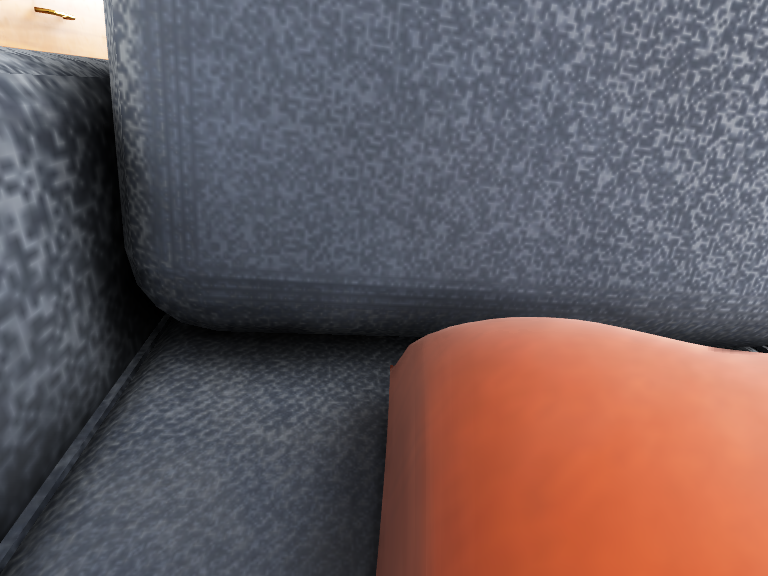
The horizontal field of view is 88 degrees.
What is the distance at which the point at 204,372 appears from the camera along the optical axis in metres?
0.260

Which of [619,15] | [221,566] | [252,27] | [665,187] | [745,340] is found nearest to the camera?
[221,566]

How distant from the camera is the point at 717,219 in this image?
265 millimetres

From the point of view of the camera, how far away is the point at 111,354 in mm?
265

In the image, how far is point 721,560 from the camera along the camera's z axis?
76mm

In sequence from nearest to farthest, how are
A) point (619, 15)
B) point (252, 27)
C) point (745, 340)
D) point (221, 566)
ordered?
point (221, 566) < point (252, 27) < point (619, 15) < point (745, 340)

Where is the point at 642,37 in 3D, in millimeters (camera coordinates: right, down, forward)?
(146, -141, 224)

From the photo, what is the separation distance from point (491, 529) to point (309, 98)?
205mm

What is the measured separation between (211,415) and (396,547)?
144mm

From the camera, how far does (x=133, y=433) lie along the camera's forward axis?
0.694ft

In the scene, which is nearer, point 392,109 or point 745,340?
point 392,109

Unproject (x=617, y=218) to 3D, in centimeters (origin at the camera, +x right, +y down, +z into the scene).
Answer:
(14.9, -4.4, 25.4)

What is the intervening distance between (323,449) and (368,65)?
0.206 metres

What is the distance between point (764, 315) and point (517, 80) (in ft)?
0.858

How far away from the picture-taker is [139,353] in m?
0.286

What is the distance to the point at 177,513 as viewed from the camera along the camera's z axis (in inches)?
6.92

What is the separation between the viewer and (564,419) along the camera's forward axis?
0.367 ft

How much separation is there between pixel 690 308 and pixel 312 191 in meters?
0.276

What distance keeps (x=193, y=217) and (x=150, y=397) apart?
111 millimetres

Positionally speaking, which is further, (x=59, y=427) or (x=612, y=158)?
(x=612, y=158)

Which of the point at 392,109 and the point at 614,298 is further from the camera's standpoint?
the point at 614,298

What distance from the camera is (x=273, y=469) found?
7.92 inches

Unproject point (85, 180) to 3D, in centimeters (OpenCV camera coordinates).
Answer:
(-17.0, -6.1, 22.6)
